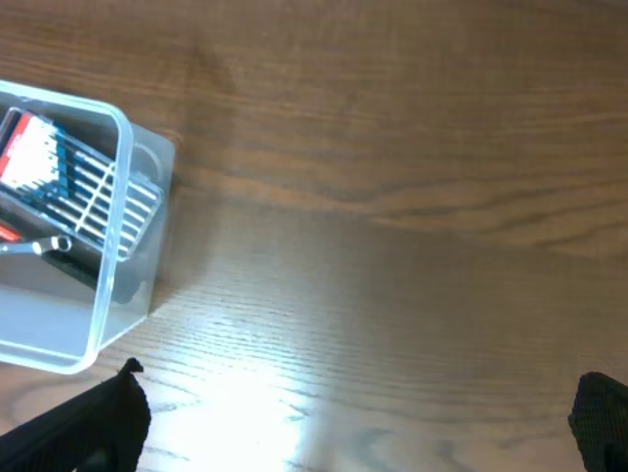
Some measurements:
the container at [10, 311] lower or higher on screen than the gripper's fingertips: higher
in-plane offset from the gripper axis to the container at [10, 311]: left by 32 cm / down by 15 cm
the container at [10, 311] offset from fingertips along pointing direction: 27 cm
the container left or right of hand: left
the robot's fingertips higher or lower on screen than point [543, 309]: lower
